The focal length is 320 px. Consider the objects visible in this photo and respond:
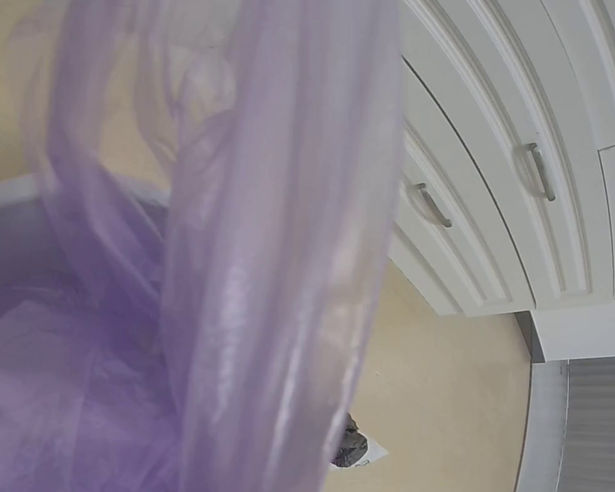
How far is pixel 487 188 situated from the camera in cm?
52.8

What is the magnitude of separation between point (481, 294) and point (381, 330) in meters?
0.273

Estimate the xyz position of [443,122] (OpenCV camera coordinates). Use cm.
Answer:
(19.6, -17.6, 46.2)

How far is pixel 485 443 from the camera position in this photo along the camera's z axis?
114.4cm

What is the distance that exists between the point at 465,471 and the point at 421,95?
1.155m

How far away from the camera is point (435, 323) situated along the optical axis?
2.904 ft

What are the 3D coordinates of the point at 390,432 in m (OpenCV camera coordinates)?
(0.199, 0.381, 0.634)

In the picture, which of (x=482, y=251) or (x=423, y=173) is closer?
(x=423, y=173)

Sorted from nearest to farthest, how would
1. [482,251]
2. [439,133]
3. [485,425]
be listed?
[439,133], [482,251], [485,425]

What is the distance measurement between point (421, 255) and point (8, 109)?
761mm

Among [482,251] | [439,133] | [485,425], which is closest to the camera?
[439,133]

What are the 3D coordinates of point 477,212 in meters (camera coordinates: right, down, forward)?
(0.298, -0.066, 0.572)

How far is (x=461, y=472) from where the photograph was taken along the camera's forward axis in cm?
92.7

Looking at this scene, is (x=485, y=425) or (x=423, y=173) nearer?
(x=423, y=173)

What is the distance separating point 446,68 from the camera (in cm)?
40.0

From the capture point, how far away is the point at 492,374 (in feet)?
4.221

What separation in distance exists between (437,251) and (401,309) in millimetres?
159

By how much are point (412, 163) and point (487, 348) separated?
3.467ft

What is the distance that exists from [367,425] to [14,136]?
2.410 ft

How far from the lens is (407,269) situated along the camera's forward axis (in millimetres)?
772

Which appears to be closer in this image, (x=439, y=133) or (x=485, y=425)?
(x=439, y=133)

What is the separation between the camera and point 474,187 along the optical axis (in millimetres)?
533

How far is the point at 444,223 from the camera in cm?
61.0
